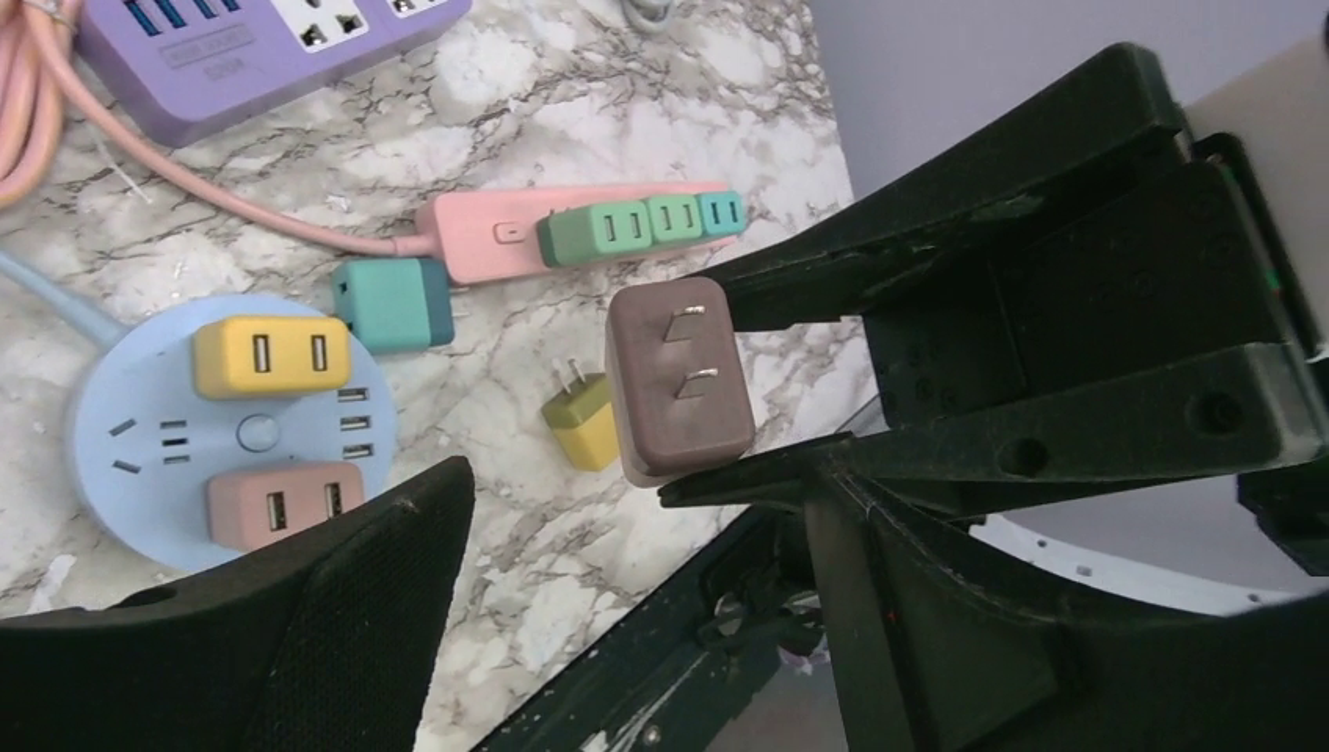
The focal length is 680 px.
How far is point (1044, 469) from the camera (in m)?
0.14
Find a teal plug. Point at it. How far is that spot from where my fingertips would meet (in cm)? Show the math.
Where the fingertips would meet: at (637, 469), depth ≈ 14.9 cm
Teal plug: at (389, 290), depth ≈ 30.3 cm
Forward = object depth - fingertip depth = 30.3 - 14.9 = 15.4 cm
Right of the fingertips ≈ -11.9 cm
Down from the fingertips ≈ -6.0 cm
Straight-line distance = sqrt(forward^2 + right^2 + down^2) = sqrt(15.4^2 + (-11.9)^2 + (-6.0)^2) = 20.4 cm
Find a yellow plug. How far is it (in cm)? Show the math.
Position in the image: (265, 356)
Edges: (271, 317), (271, 395)
Size in pixels = 395 - 317 = 78 px
Physical size ≈ 2.6 cm
Depth = focal length * physical size / size in pixels = 680 * 2.6 / 78 = 22.7 cm
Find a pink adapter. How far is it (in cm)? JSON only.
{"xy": [477, 223], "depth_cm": 33.4}
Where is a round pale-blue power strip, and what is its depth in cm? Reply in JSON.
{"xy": [154, 437], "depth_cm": 23.5}
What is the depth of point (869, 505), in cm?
11.0
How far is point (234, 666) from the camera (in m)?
0.07
